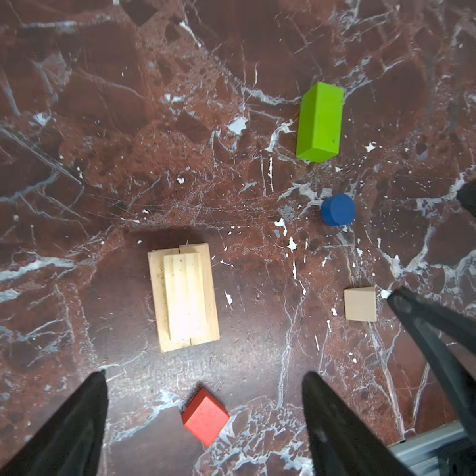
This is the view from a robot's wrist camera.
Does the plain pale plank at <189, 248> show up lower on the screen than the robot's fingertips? no
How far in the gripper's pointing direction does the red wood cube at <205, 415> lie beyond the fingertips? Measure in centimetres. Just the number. 8.2
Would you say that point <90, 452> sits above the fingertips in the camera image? no
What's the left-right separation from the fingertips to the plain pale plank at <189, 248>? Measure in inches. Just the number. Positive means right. -0.5
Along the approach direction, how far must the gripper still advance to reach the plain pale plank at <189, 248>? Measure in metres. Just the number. 0.132
